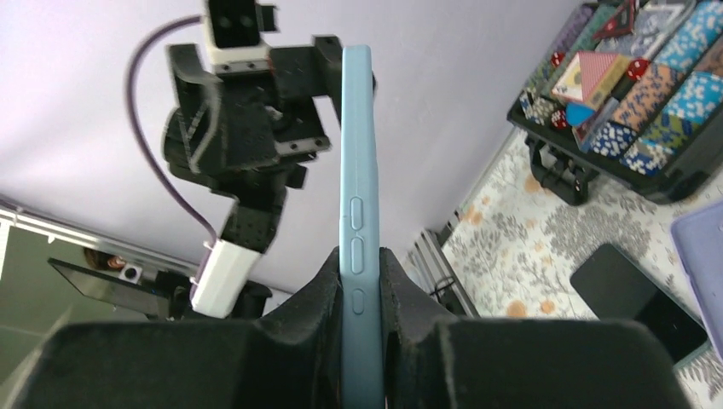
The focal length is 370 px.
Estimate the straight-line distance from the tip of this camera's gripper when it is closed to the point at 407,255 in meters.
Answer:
0.785

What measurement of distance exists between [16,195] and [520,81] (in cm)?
104.8

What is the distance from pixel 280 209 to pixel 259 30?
0.181 metres

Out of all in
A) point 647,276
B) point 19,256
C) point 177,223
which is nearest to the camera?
point 647,276

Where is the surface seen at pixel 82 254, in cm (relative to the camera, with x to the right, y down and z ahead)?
(-63.8, 10.3, 82.2)

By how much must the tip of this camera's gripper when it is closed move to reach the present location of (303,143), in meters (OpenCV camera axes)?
(-0.047, -0.069, 0.138)

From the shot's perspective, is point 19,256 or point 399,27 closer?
point 399,27

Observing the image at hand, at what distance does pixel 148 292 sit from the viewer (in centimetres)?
77.8

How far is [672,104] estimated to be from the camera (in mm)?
366

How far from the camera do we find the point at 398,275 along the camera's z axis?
108mm

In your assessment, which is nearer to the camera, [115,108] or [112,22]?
[112,22]

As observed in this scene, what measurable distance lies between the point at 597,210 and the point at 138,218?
85.2 centimetres

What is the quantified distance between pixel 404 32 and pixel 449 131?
8.66 inches

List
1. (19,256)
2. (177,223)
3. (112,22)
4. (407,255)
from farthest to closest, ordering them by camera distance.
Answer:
1. (19,256)
2. (407,255)
3. (177,223)
4. (112,22)

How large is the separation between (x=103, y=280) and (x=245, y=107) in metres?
0.663

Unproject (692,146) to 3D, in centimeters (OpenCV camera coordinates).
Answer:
(31.4, -6.0, 35.0)

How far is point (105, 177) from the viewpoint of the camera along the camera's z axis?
741 millimetres

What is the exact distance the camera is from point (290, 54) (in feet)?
1.010

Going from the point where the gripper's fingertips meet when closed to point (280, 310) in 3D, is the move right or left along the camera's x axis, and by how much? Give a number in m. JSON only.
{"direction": "left", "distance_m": 0.018}

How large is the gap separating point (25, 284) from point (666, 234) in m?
3.530

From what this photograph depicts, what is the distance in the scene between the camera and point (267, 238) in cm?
42.1

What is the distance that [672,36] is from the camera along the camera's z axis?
39.5 cm

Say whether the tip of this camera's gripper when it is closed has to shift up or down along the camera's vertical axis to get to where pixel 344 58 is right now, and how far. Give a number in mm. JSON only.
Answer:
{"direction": "up", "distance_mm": 80}

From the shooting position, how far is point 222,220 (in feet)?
2.691

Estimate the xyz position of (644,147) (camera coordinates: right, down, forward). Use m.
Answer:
(0.289, -0.063, 0.376)

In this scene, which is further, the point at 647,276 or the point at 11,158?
the point at 11,158

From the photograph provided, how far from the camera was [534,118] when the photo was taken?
0.569 meters
